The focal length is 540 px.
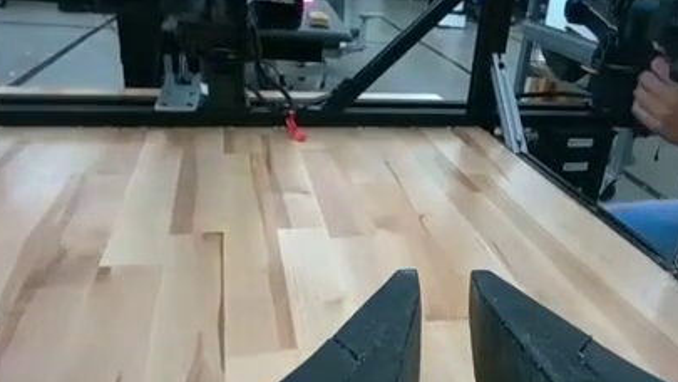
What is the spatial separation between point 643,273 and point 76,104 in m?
0.677

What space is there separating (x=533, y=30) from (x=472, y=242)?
3.534m

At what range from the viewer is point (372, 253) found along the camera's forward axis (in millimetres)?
447

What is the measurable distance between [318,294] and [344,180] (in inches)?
8.46

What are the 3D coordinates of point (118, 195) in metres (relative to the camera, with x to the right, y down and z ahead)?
(-0.203, 0.004, 0.526)

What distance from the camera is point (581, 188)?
2.868 ft

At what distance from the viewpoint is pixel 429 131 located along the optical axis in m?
0.765

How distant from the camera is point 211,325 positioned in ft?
1.172

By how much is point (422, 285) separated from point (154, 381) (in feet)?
0.637

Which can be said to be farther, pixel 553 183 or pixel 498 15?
pixel 498 15

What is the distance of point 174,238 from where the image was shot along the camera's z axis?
0.457 metres

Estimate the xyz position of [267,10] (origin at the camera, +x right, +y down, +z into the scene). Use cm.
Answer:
(-6.9, -17.7, 54.6)

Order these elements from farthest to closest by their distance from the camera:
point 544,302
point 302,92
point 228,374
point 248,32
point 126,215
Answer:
point 302,92
point 248,32
point 126,215
point 544,302
point 228,374

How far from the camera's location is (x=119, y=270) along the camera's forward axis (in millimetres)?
410

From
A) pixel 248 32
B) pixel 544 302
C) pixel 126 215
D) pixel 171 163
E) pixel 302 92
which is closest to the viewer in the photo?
pixel 544 302

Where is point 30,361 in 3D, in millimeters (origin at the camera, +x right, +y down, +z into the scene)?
(-174, 97, 324)

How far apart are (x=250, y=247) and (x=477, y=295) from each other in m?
0.367

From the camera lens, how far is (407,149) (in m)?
0.686

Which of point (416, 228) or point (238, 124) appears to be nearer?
point (416, 228)

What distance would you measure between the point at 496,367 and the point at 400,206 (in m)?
0.451

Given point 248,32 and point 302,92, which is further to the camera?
point 302,92

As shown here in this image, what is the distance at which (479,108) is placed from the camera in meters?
0.791

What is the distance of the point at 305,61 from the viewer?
1.146 meters
